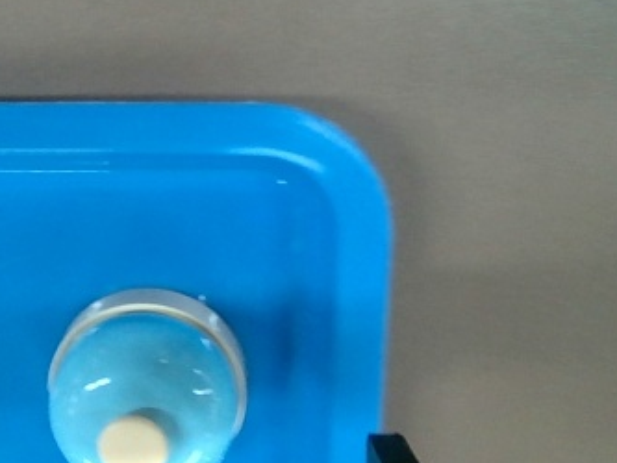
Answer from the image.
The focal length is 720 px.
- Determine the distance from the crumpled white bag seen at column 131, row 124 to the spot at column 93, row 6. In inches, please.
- Not in the image.
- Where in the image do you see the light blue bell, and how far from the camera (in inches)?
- column 149, row 395, 8.0 inches
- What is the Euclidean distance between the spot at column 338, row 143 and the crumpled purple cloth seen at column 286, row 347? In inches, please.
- Crumpled purple cloth not visible.
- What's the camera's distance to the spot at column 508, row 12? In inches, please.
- ~8.8 inches.
